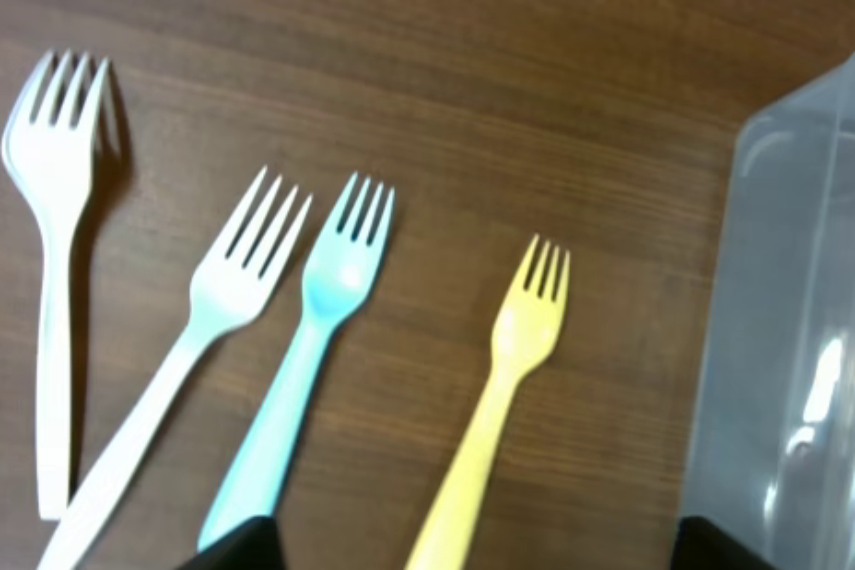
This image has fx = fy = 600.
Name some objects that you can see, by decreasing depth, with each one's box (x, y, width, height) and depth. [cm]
1. light blue fork: [197, 173, 197, 379], 22.8 cm
2. white plastic fork: [2, 52, 107, 468], 19.7 cm

